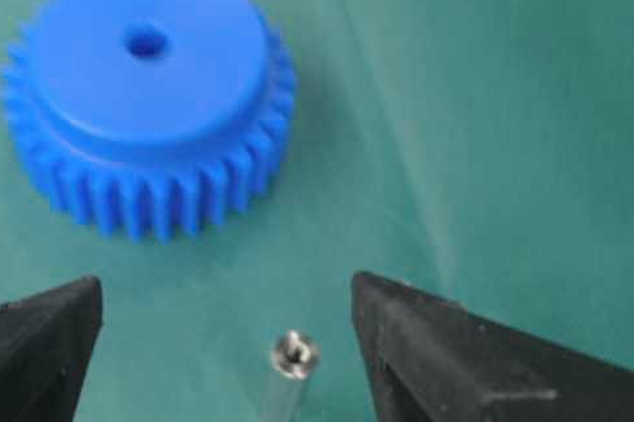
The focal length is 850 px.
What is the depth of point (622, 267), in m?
0.28
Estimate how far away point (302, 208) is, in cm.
29.0
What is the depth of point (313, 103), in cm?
31.1
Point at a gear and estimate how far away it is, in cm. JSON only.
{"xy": [149, 81], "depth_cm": 25.2}
